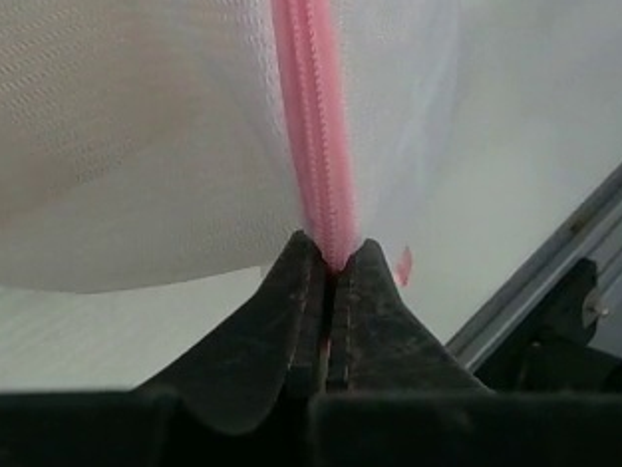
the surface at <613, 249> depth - 23.4 inches
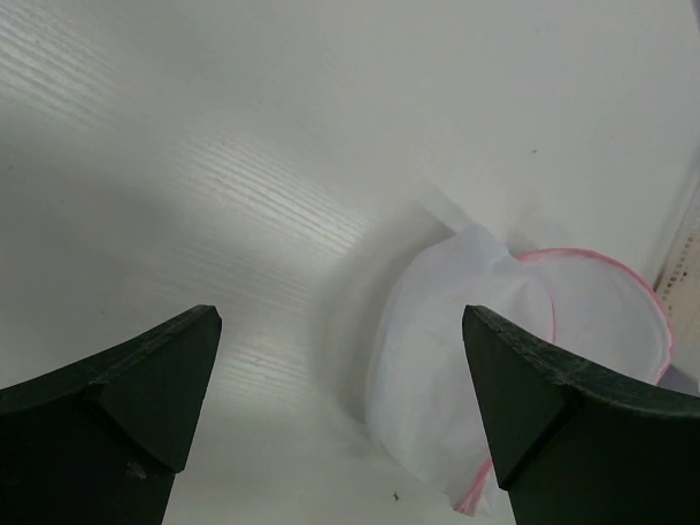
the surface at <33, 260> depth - 8.3 inches
